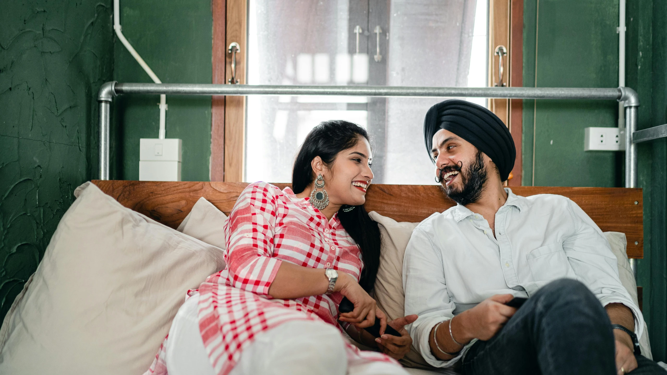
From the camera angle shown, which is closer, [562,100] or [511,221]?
[511,221]

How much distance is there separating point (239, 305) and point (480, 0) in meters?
1.78

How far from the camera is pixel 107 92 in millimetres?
1595

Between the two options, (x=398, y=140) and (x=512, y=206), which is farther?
(x=398, y=140)

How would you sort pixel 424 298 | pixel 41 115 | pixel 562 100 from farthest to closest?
pixel 562 100, pixel 41 115, pixel 424 298

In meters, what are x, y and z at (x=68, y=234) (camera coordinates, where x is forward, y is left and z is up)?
(1.07, 0.67, -0.12)

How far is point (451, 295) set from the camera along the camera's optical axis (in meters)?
1.20

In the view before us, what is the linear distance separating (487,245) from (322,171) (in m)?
0.56

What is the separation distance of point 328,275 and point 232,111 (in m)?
1.10

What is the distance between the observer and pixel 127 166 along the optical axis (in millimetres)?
1871

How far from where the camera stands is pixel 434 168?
6.20 feet

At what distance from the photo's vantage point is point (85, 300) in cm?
102

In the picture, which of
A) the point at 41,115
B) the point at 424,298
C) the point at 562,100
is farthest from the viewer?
the point at 562,100

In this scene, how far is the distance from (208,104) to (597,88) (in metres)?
1.61

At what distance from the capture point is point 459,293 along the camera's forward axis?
117 centimetres

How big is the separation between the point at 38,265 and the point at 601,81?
2259 mm

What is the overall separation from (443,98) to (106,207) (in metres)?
1.51

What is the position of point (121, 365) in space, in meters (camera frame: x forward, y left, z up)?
(0.99, 0.50, -0.42)

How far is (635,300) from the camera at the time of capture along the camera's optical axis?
128 centimetres

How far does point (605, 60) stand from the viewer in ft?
6.07

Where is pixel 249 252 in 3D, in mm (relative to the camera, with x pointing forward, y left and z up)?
(1031, 206, -159)

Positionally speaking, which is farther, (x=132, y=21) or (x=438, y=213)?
(x=132, y=21)

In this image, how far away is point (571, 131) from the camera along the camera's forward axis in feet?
6.12
